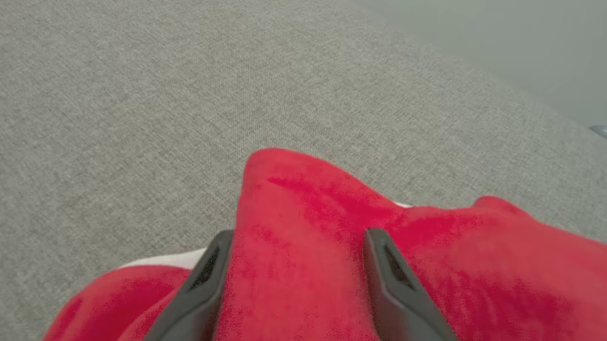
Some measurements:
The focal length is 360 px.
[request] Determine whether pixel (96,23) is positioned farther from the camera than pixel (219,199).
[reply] Yes.
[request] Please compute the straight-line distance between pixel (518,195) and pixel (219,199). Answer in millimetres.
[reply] 127 mm.
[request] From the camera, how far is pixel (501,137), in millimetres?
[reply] 185 mm.
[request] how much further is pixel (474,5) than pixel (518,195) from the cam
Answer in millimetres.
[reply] 327 mm.
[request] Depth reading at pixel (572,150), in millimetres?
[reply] 189 mm.
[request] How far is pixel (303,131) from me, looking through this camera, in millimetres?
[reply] 165 mm.
